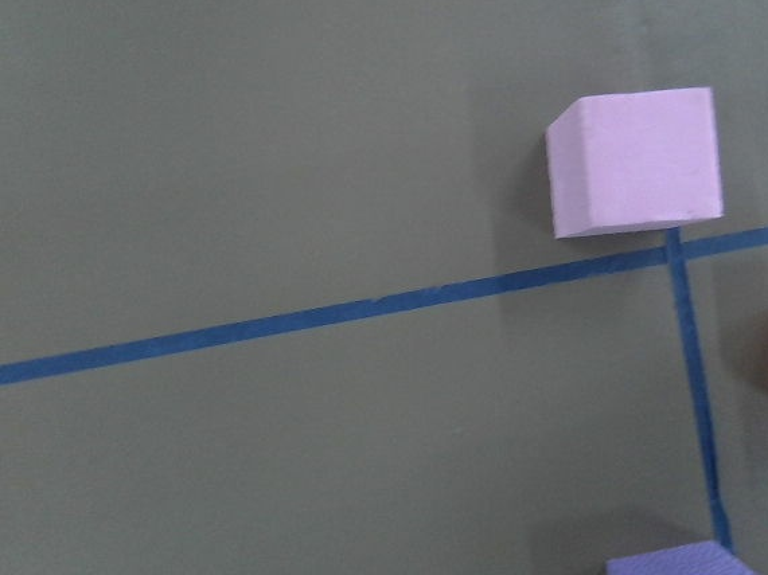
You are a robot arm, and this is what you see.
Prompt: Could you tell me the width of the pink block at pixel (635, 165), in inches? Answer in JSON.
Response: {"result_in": 3.3}

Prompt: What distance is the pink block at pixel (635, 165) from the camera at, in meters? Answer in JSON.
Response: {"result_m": 0.285}

